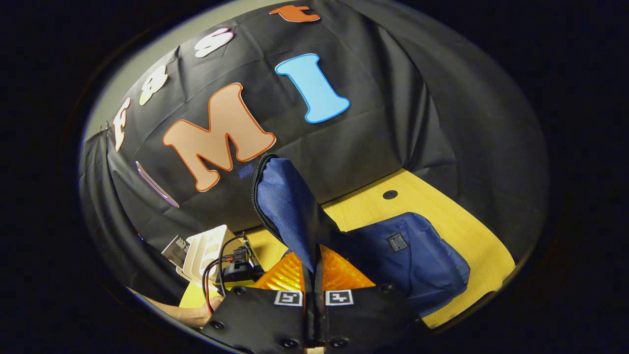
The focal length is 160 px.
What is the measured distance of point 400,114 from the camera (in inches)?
18.58

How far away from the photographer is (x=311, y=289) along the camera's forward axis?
0.07 meters

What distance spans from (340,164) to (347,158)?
36mm

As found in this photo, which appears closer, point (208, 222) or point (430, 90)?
point (430, 90)

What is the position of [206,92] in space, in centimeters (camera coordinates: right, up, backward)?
(-37.7, 35.4, -36.0)

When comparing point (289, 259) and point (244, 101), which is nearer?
point (289, 259)

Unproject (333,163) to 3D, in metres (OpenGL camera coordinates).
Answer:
(0.065, 0.071, -0.529)

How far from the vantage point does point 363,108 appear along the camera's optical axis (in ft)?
1.49

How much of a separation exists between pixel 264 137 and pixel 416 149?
0.60m

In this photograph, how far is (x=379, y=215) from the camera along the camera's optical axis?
45.3 cm

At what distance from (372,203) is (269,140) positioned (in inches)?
16.60

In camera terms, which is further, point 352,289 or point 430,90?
point 430,90

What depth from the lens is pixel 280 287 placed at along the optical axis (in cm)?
7.3

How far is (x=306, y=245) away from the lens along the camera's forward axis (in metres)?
0.10

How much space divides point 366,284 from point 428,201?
0.45m

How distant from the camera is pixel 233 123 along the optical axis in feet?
1.39

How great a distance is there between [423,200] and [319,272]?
1.534 ft

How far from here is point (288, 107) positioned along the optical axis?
17.10 inches

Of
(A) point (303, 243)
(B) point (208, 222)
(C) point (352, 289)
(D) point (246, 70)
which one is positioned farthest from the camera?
(B) point (208, 222)

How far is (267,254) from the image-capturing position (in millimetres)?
507

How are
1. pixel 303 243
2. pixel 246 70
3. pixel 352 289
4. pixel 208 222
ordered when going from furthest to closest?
1. pixel 208 222
2. pixel 246 70
3. pixel 303 243
4. pixel 352 289

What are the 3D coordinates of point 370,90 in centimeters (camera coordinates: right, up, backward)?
(19.4, 35.8, -43.0)

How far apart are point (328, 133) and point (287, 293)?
48.6cm
